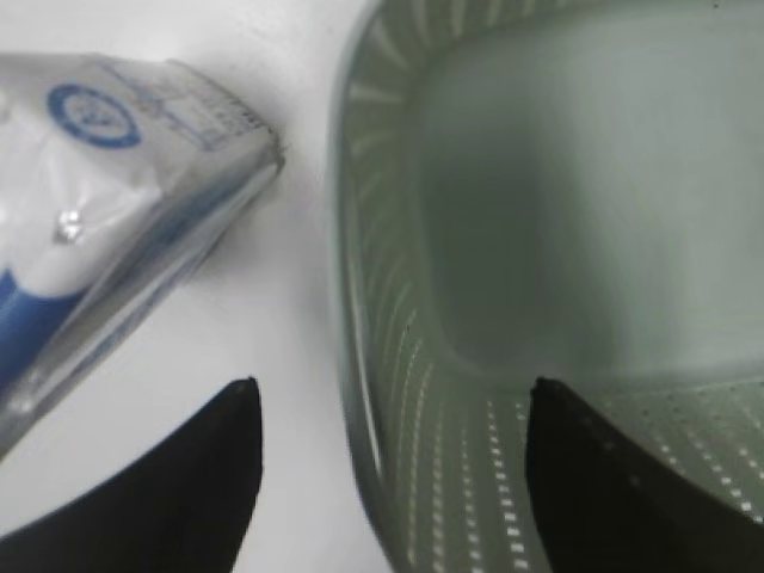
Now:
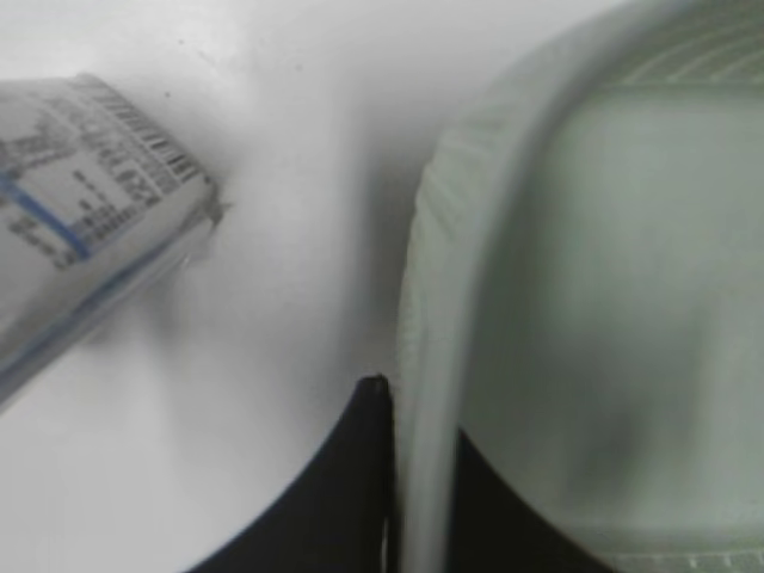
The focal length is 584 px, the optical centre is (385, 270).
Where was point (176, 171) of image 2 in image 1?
[248, 120]
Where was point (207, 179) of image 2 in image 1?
[270, 130]
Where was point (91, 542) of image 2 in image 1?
hidden
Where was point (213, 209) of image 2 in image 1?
[277, 153]
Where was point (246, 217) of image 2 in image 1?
[303, 157]
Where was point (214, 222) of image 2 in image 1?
[278, 167]
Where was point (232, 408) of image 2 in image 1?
[309, 318]
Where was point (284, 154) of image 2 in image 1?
[326, 102]
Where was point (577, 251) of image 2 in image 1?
[572, 148]
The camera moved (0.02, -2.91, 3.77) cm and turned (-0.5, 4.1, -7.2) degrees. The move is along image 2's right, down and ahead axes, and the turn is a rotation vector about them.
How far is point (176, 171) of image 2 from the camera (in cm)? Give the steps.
In image 1: (248, 120)
Lens distortion: small
Corrected for the turn = (248, 120) rotated by (0.5, -4.1, 7.2) degrees = (224, 93)
Disparity in y = 93 - 171 = -78 px
Pixels from centre = 93 - 270 = -177 px
Depth = (focal length × move down - pixels from centre × move ahead) / disparity = (584 × (-2.91) - (-177) × 3.77) / (-78) = (-1699.44 - (-667.29)) / (-78) = -1032.15 / (-78) = 13.2 cm
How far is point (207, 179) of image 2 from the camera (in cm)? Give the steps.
In image 1: (270, 130)
Lens distortion: small
Corrected for the turn = (270, 130) rotated by (0.5, -4.1, 7.2) degrees = (245, 106)
Disparity in y = 106 - 179 = -73 px
Pixels from centre = 106 - 270 = -164 px
Depth = (focal length × move down - pixels from centre × move ahead) / disparity = (584 × (-2.91) - (-164) × 3.77) / (-73) = (-1699.44 - (-618.28)) / (-73) = -1081.16 / (-73) = 14.8 cm
